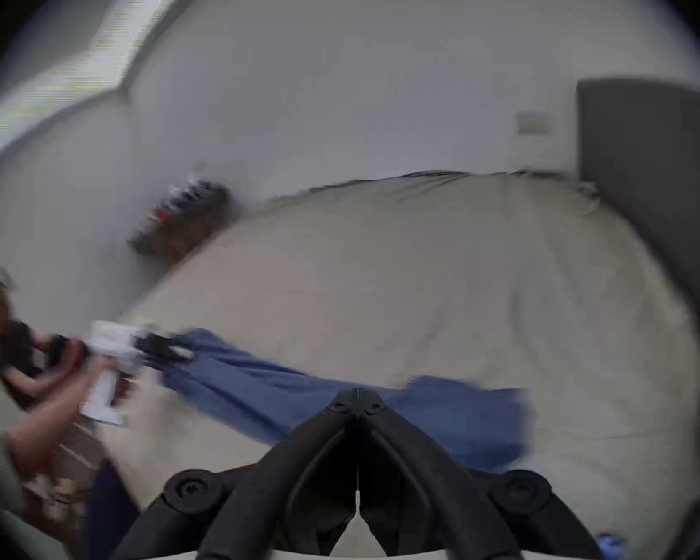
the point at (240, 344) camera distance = 48.0 cm
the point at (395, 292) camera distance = 48.3 cm
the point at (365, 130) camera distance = 107.9 cm
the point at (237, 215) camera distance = 175.9 cm
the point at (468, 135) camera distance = 91.5 cm
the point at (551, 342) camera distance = 28.7 cm
